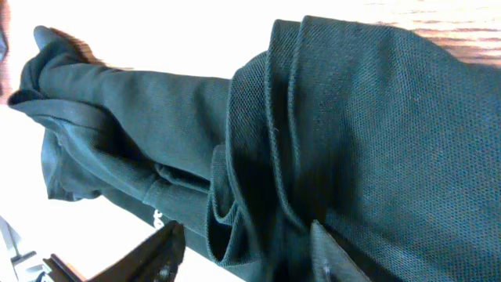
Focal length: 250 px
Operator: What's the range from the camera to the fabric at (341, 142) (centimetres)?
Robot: 9.5 cm
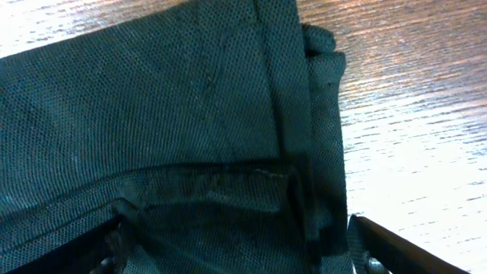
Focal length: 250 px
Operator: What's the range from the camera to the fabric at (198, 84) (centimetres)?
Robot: 8.1 cm
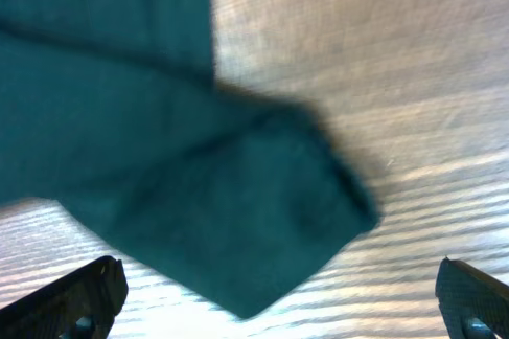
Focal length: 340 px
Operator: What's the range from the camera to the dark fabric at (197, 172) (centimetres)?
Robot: 16.5 cm
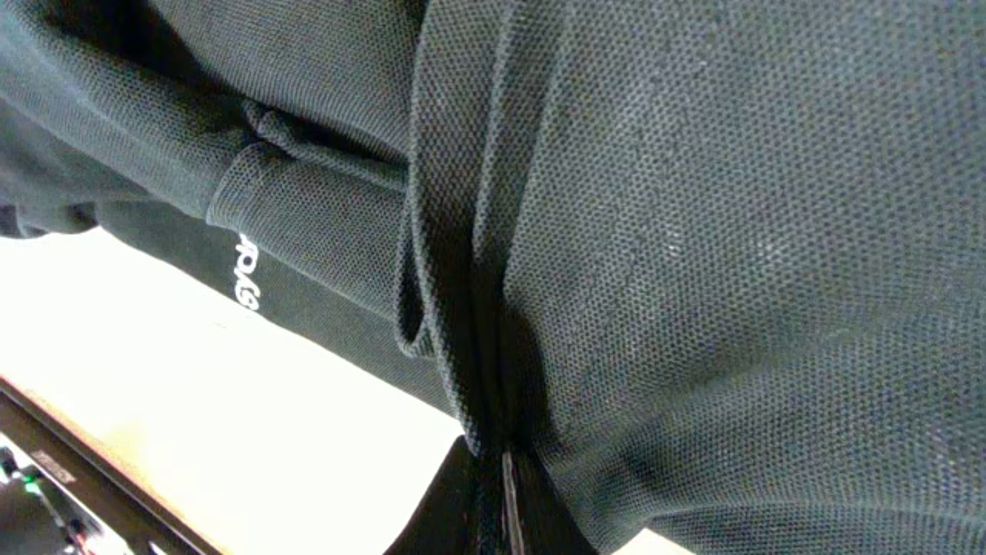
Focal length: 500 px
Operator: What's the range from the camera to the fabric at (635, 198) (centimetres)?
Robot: 7.4 cm
